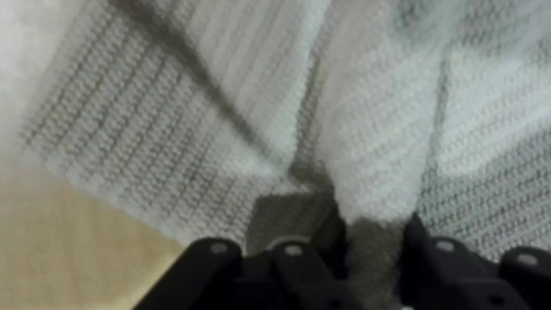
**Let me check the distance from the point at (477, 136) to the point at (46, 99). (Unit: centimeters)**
Roughly 13.4 centimeters

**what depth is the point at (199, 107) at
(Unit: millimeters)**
Roughly 154 millimeters

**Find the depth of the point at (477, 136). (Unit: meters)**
Roughly 0.159 meters

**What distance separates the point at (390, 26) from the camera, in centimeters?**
Roughly 13.7 centimeters

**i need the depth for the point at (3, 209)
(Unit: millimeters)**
Roughly 170 millimeters

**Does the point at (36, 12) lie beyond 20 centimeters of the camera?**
No

